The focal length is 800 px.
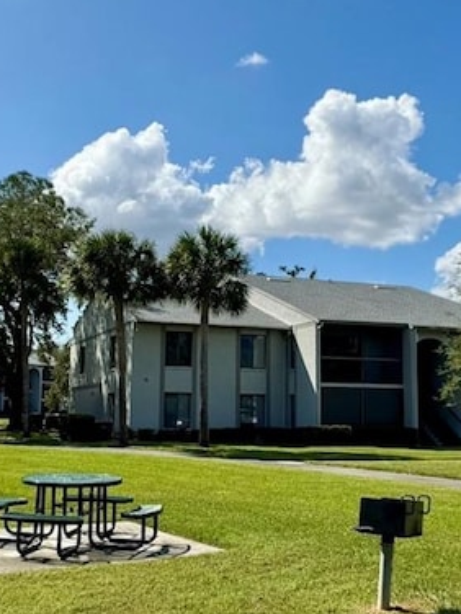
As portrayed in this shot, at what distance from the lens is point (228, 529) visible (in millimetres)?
10344

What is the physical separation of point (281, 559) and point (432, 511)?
14.6 ft

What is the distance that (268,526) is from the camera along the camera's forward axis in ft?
34.7

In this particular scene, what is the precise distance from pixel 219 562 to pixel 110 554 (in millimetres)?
1265

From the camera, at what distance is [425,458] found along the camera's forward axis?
93.9 feet

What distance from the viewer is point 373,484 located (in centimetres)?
1643

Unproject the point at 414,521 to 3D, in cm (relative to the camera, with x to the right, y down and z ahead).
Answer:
(146, 171, 651)

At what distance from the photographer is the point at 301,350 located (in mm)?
39656

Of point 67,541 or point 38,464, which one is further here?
point 38,464

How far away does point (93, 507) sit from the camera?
9718 millimetres

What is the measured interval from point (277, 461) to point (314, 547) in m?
15.8

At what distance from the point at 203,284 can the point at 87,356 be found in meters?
12.4

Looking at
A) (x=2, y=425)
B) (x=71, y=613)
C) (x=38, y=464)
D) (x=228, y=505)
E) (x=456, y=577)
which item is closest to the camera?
(x=71, y=613)

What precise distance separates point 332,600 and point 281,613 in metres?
0.61

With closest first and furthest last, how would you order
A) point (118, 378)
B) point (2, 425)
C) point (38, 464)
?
point (38, 464) → point (118, 378) → point (2, 425)

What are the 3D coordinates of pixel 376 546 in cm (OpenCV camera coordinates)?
(165, 271, 924)

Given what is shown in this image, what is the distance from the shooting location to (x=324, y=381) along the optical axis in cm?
3937

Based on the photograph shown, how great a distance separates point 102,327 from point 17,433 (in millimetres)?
6722

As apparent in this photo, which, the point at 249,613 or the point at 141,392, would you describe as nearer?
the point at 249,613

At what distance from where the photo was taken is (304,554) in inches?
346

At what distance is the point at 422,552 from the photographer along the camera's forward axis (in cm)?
883

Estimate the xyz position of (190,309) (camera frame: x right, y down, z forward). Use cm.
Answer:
(-199, 15, 3957)

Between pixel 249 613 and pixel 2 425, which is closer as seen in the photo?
pixel 249 613
